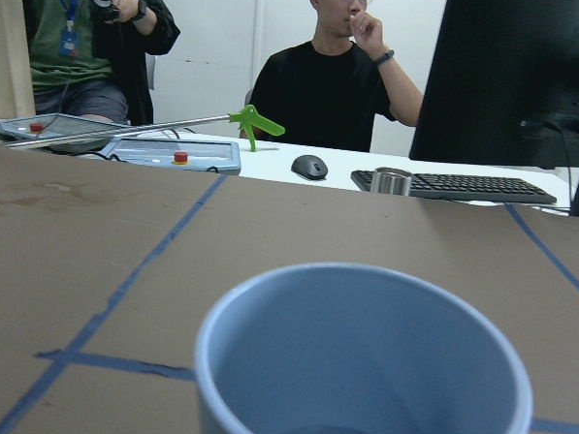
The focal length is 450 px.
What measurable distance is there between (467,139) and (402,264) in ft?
1.136

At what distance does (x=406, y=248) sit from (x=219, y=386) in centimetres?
36.3

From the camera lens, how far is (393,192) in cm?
65.4

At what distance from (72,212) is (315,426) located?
40.2cm

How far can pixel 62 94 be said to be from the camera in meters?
1.554

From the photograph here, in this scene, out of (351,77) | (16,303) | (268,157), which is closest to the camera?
(16,303)

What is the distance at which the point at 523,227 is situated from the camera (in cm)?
55.8

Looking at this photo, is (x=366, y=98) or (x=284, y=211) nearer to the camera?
(x=284, y=211)

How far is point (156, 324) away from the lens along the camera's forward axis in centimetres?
31.5

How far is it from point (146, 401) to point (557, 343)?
29.4 cm

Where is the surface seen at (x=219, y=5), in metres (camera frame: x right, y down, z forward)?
(-0.363, -1.103, 2.336)

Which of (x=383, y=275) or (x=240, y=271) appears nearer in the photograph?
(x=383, y=275)

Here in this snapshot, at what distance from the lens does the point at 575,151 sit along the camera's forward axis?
0.746 meters

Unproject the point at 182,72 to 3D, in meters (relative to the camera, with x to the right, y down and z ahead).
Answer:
(-0.586, -0.797, 2.469)

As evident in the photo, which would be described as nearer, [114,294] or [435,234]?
[114,294]

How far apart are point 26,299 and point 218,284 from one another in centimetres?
14.0

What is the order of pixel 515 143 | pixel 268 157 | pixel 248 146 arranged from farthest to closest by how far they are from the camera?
pixel 248 146
pixel 268 157
pixel 515 143

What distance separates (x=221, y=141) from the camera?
111.2 cm

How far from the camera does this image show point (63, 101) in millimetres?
1557

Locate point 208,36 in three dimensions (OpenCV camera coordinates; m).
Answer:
(-0.434, -0.965, 2.395)

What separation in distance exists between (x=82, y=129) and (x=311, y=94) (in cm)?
66.1

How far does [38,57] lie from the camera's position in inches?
61.22

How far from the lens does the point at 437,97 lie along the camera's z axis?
64.9 cm
